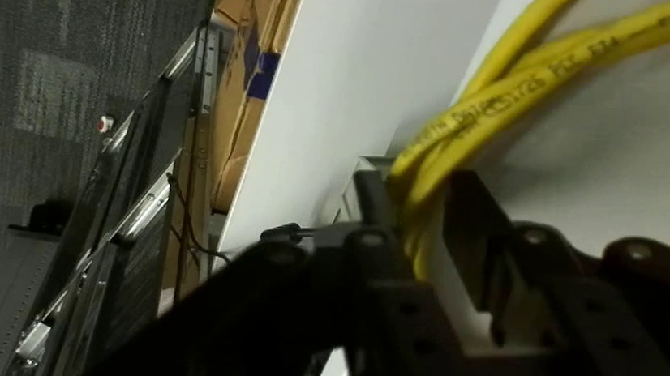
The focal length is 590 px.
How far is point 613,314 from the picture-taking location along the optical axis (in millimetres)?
95

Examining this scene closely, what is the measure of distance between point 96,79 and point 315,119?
1110mm

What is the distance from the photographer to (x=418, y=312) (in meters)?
0.096

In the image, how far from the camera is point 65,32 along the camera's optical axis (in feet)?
4.674

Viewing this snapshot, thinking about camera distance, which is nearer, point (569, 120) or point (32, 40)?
point (569, 120)

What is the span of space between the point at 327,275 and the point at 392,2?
17.40 inches

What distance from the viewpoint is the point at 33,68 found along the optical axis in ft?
4.763

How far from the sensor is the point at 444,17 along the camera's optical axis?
54.2 centimetres

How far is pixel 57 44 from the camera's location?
143.6 cm

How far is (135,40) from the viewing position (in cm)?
145.8

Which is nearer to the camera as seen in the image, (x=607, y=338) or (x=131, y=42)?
(x=607, y=338)

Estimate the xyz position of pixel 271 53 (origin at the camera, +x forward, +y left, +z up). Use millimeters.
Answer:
(617, 66, 140)

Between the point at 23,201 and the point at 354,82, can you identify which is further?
the point at 23,201

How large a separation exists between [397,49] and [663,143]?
381 mm

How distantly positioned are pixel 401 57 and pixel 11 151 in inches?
52.83

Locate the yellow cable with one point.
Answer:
[556,65]

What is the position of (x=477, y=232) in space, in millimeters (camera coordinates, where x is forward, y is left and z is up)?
(140, -33, -11)

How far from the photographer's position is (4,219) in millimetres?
1624
